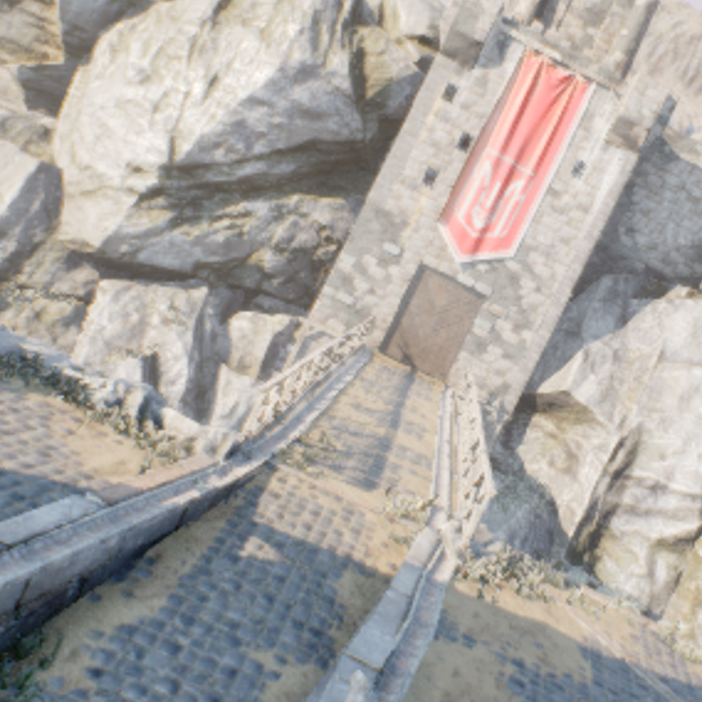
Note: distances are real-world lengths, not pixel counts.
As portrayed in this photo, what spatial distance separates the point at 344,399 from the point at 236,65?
17.1 metres

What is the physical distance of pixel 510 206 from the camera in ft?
101

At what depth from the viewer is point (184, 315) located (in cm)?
3229

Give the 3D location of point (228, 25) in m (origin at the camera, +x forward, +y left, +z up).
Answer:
(33.42, 4.77, 13.41)

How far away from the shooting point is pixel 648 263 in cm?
3339

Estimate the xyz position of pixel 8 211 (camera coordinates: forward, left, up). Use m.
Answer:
(32.88, 12.40, 5.40)

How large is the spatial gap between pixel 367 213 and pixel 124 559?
74.8 ft

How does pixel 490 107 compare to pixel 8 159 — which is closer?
pixel 490 107

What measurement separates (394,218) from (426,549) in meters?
20.3

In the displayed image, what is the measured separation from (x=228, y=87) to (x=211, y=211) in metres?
4.87

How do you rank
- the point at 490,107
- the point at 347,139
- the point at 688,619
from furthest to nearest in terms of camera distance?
the point at 347,139 → the point at 490,107 → the point at 688,619

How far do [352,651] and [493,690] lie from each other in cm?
263

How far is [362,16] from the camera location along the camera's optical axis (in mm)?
34398

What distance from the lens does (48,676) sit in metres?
9.10

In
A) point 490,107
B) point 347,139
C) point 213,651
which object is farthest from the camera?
point 347,139

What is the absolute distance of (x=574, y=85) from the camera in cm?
3004

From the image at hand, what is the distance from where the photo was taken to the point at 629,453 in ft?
97.8

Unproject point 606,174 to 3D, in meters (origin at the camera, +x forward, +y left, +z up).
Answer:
(30.37, -10.37, 7.21)

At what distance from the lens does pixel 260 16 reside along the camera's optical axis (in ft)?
109

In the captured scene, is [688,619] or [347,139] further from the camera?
[347,139]

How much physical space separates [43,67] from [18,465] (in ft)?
97.9

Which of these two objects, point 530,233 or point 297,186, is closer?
point 530,233

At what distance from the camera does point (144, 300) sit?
3275 cm
